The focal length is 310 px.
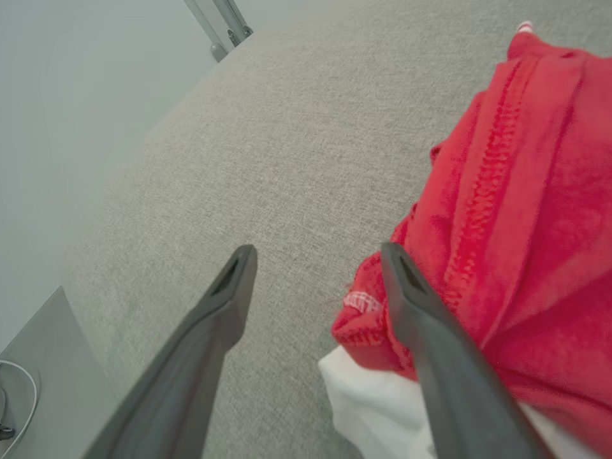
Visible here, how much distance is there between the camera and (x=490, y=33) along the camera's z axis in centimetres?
20.5

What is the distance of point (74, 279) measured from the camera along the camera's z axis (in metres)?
0.31

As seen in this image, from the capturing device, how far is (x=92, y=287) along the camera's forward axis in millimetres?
280

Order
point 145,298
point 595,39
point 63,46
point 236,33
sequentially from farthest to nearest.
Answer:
point 236,33 → point 63,46 → point 145,298 → point 595,39

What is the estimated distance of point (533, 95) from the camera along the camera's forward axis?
0.287ft

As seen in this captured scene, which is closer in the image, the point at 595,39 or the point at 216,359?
the point at 216,359

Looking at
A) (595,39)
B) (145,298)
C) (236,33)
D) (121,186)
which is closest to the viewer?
(595,39)

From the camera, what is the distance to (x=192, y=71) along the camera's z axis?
3.191 ft

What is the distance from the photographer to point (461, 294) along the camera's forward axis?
0.269ft

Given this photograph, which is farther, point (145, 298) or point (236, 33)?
point (236, 33)

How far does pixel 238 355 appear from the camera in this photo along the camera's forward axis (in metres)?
0.16

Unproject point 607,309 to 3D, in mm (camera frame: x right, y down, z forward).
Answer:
(71, 19, 71)

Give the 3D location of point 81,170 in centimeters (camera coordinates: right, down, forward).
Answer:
(-62.5, -16.4, 86.1)

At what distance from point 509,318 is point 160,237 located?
0.807 ft

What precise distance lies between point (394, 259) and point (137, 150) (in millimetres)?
415

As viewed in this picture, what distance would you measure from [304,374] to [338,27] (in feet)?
1.12

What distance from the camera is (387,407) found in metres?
0.09

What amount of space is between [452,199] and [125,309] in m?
0.24

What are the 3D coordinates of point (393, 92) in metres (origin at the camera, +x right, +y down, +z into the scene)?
(0.059, -0.093, 0.211)

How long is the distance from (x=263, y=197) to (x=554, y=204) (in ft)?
0.54

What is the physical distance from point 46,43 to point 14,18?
2.87 inches

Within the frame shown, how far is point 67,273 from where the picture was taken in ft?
1.06

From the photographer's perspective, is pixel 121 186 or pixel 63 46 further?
pixel 63 46
